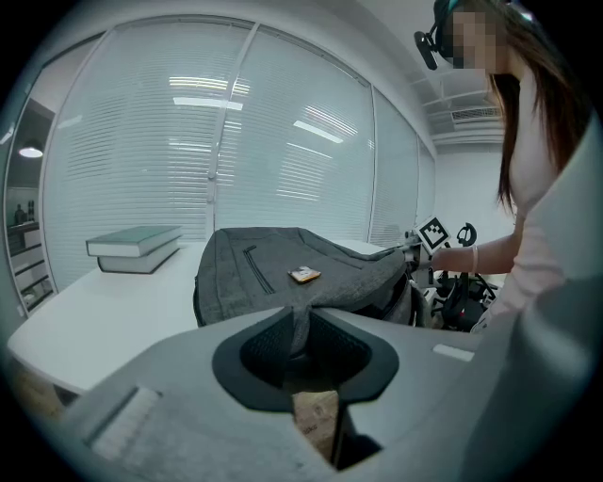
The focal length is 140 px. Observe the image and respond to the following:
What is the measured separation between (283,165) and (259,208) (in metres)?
0.255

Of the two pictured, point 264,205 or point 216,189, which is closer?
point 216,189

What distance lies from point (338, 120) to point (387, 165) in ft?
2.114

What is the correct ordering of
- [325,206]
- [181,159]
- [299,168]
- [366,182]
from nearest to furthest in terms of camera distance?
[181,159], [299,168], [325,206], [366,182]

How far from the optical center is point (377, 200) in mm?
1096

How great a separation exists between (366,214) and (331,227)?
1.260 ft

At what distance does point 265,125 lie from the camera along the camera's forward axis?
0.587 metres

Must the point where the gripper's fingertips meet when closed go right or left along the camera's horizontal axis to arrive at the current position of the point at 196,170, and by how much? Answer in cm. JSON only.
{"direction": "left", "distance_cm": 44.9}

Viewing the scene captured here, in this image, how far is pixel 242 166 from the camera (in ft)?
1.915

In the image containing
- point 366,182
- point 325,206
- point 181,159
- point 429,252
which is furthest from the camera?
point 366,182

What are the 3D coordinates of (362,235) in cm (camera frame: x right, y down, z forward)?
(48.3, -2.4, 107.3)

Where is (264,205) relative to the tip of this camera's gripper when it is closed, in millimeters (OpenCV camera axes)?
(-187, -215, 561)

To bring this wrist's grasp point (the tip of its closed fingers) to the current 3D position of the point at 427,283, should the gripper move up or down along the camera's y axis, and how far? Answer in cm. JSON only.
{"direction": "down", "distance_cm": 4.9}

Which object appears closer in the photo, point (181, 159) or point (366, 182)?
point (181, 159)

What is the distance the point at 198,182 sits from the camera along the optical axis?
50.0cm

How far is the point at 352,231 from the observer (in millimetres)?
1010

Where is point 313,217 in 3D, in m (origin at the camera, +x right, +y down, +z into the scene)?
(0.071, -0.122, 0.822)

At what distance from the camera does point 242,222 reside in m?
0.633

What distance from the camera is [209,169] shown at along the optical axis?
51.1 cm

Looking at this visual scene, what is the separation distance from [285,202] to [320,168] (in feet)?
1.025

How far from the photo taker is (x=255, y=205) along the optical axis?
0.650 m

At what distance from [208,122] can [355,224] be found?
3.498ft

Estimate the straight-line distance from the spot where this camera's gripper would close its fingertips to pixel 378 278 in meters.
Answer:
0.071

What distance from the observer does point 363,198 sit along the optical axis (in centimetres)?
100.7

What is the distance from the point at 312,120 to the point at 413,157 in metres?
1.551

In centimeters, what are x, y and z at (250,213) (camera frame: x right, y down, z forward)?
(-24.0, -12.1, 64.3)

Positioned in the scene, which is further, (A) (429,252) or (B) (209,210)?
(B) (209,210)
